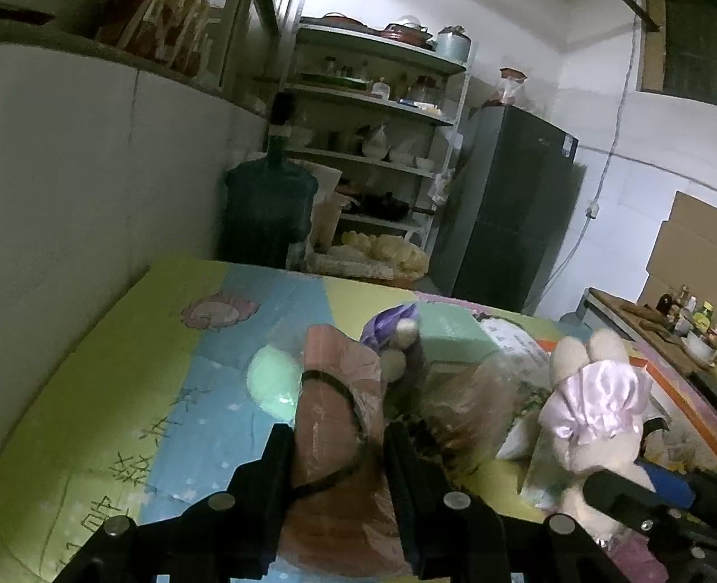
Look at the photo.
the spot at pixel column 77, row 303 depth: 0.25 m
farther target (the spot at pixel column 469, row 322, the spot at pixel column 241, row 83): The spot at pixel column 241, row 83
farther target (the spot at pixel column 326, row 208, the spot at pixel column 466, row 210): The spot at pixel column 466, row 210
